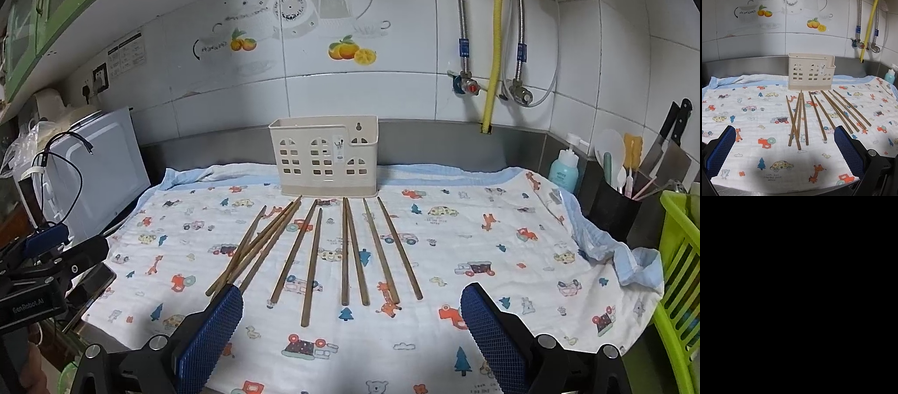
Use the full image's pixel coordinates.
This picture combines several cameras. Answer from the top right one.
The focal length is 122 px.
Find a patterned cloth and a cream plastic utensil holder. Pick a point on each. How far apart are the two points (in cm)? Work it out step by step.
Patterned cloth: at (747, 114), depth ≈ 37.6 cm
Cream plastic utensil holder: at (811, 71), depth ≈ 46.5 cm
Difference in the image plane ≈ 27.0 cm
Depth difference = 46.5 - 37.6 = 8.9 cm
Straight-line distance = √(difference in the image plane² + depth difference²) = √(27.0² + 8.9²) = 28.4 cm
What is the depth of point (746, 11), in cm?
43.7
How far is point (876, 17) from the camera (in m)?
0.45
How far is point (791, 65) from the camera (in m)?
0.46
